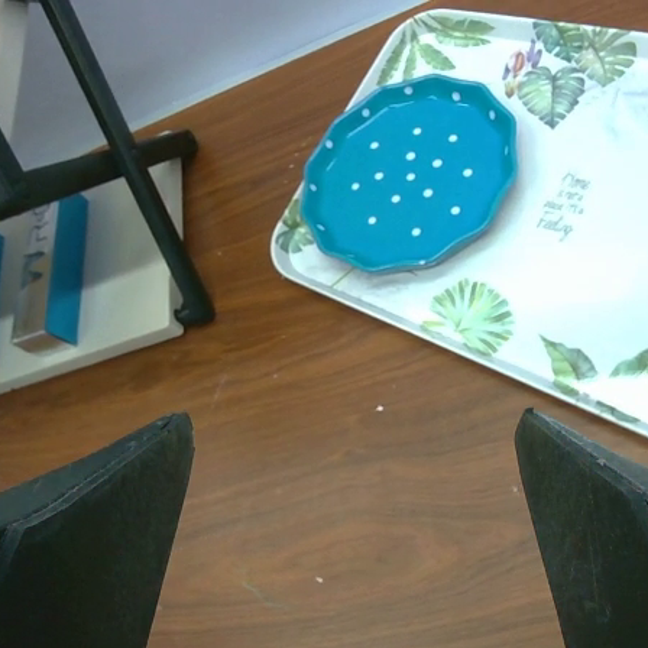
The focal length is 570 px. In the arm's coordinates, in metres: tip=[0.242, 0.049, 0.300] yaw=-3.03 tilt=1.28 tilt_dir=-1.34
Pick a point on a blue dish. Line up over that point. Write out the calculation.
Blue dish: at (411, 174)
Where the gripper would land: (511, 521)
Offset right in the image ≈ -0.054 m
Offset up in the image ≈ 0.295 m
Image right, in the arm's axes = (cos(yaw), sin(yaw)) = (cos(-3.03), sin(-3.03)) = (-0.994, -0.111)
Image up, in the arm's axes = (-sin(yaw), cos(yaw)) = (0.111, -0.994)
Move = offset right × image right + offset up × image up = -0.054 × (-0.994, -0.111) + 0.295 × (0.111, -0.994) = (0.086, -0.287) m
New position = tip + move = (0.242, 0.049) + (0.086, -0.287) = (0.328, -0.238) m
Distance to move = √(0.086² + (-0.287)²) = 0.300 m
Lined up before moving (within 0.02 m)? 0.300 ≥ 0.02, so no
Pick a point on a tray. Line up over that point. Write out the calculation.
Tray: at (627, 285)
Where the gripper would land: (511, 521)
Offset right in the image ≈ 0.101 m
Offset up in the image ≈ 0.162 m
Image right, in the arm's axes = (cos(yaw), sin(yaw)) = (cos(-3.03), sin(-3.03)) = (-0.994, -0.111)
Image up, in the arm's axes = (-sin(yaw), cos(yaw)) = (0.111, -0.994)
Move = offset right × image right + offset up × image up = 0.101 × (-0.994, -0.111) + 0.162 × (0.111, -0.994) = (-0.082, -0.172) m
New position = tip + move = (0.242, 0.049) + (-0.082, -0.172) = (0.160, -0.123) m
Distance to move = √((-0.082)² + (-0.172)²) = 0.191 m
Lined up before moving (within 0.02 m)? 0.191 ≥ 0.02, so no
